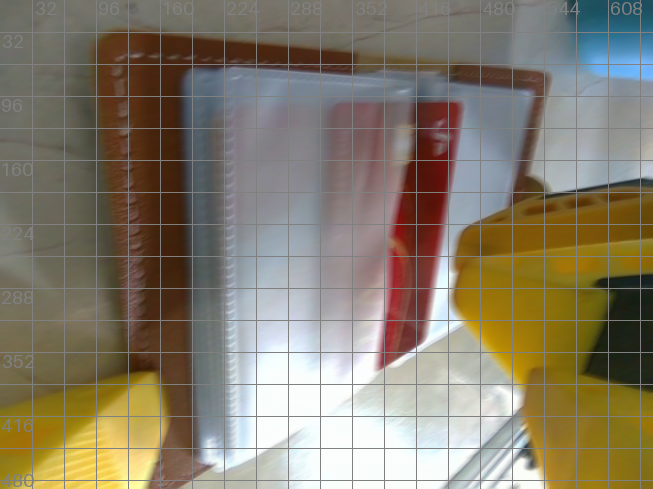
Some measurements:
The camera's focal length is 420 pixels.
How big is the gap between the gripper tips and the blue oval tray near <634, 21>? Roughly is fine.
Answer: Roughly 176 mm.
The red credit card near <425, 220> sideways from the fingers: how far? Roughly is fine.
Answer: 26 mm right.
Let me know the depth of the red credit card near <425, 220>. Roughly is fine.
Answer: Roughly 131 mm.
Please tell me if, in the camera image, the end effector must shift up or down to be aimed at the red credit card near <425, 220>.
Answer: Up.
